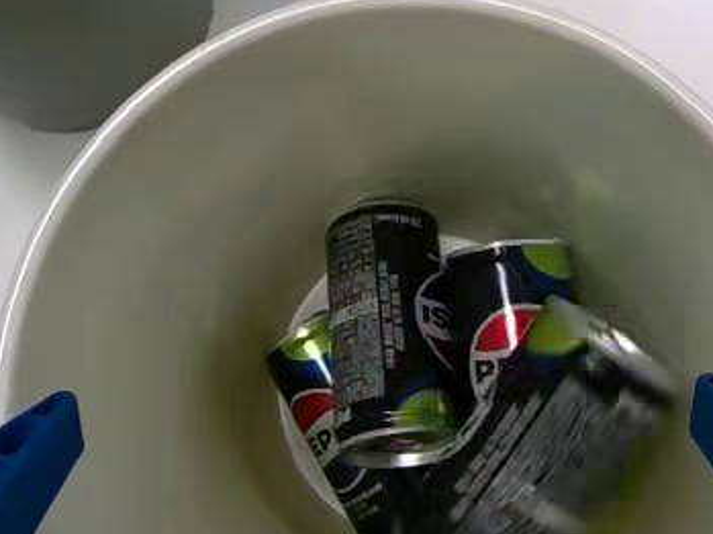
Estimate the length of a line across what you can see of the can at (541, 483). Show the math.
True size ~ 4.2 cm
Edges: (475, 436), (587, 515)
Size in the image = sqrt((587 - 475)**2 + (515 - 436)**2) = 137 px
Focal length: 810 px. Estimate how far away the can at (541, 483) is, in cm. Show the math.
Depth = focal length * true size / size in the image = 810 * 4.2 / 137 = 24.8 cm
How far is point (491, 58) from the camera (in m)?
0.237
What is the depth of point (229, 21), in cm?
47.2
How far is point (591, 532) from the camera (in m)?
0.271
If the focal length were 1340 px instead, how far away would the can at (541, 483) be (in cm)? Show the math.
Depth = focal length * true size / size in the image = 1340 * 4.2 / 137 = 41.1 cm
